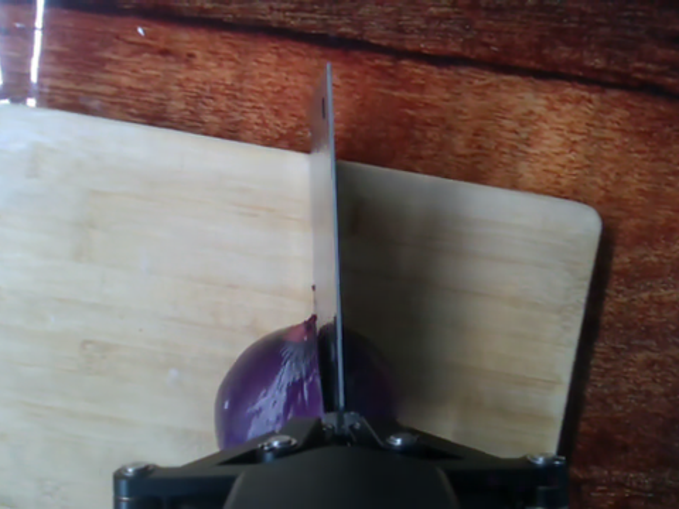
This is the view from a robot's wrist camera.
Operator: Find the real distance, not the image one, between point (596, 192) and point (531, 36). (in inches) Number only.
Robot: 3.7
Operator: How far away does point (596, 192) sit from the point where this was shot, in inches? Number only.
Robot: 14.0
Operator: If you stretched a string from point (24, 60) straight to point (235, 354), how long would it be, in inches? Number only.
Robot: 7.9
